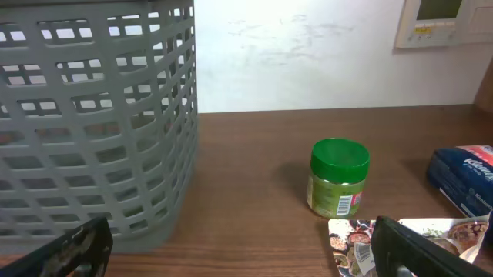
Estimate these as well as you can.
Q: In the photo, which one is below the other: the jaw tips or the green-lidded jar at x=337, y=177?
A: The jaw tips
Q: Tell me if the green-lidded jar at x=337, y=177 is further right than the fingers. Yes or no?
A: Yes
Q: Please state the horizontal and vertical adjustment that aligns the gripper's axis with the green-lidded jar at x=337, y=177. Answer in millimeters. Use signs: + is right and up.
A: 102, -83
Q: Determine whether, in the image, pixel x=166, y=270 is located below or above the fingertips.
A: Below
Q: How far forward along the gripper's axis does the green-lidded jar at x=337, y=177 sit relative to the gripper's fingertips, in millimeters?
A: 162
